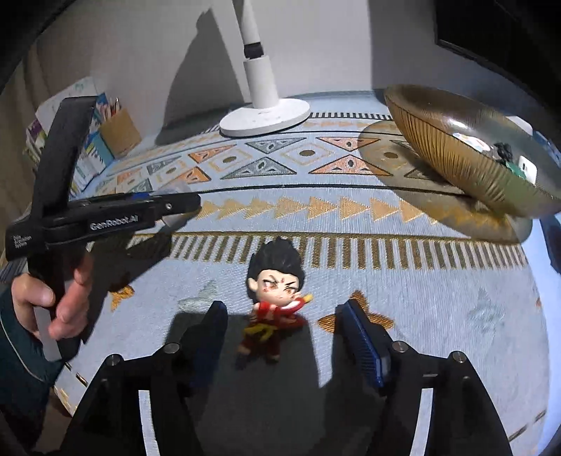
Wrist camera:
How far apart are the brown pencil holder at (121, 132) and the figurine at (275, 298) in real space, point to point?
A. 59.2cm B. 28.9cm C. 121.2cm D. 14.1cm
A
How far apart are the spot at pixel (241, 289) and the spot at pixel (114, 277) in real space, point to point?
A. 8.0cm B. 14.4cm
B
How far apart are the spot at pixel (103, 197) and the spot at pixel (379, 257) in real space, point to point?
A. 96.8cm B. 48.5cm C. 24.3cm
C
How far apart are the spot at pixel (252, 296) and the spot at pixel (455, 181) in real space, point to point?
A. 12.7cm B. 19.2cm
B
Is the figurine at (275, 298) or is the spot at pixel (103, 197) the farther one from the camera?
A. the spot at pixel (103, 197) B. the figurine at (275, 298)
A
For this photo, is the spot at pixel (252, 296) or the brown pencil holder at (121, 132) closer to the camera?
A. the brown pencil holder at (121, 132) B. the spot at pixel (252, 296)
B
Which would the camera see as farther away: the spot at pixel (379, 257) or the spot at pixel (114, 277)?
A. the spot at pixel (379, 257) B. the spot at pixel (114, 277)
B
